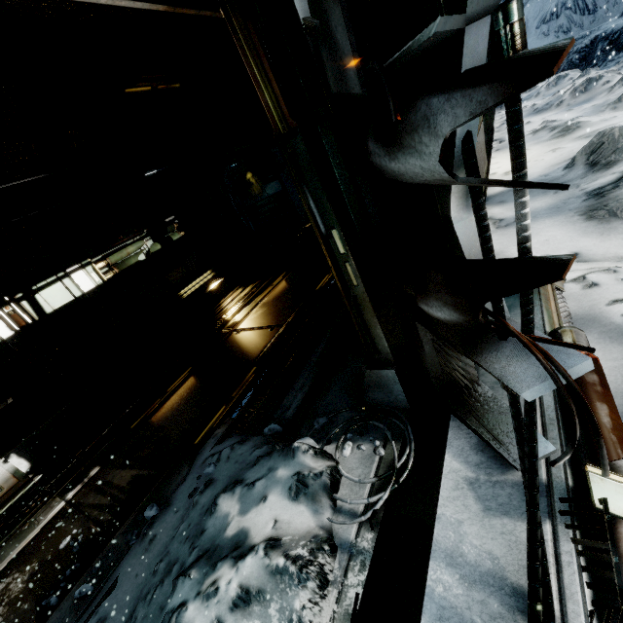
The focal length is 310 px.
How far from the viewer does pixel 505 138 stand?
30.9 feet

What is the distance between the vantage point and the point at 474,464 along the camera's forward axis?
6.17 feet

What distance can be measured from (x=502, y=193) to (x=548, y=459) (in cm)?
569

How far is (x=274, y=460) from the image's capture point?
7.95 ft

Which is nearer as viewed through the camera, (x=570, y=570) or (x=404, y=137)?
(x=404, y=137)

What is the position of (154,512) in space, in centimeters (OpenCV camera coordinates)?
(-156, 200, 310)

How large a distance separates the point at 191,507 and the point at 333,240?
2.75m

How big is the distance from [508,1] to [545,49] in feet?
0.78

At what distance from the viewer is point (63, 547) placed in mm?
3400

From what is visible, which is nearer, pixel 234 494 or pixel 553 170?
pixel 234 494

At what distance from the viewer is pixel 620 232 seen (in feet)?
12.2

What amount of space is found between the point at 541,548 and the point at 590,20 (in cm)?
3526

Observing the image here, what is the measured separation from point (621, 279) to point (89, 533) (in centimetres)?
597

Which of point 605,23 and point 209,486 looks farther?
point 605,23

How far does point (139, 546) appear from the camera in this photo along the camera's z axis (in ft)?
9.53

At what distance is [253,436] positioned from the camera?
11.5 feet

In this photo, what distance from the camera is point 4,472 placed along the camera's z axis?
4898 millimetres

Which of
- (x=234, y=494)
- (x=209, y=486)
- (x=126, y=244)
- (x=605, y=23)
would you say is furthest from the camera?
(x=605, y=23)

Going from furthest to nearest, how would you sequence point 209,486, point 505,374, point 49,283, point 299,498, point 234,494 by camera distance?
1. point 49,283
2. point 209,486
3. point 234,494
4. point 299,498
5. point 505,374

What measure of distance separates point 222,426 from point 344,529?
251cm

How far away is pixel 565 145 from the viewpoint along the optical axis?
21.9 feet

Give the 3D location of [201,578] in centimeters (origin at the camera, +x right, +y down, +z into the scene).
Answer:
(-63, 155, 180)

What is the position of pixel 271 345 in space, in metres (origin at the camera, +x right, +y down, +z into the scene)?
(-0.67, 0.56, 5.19)
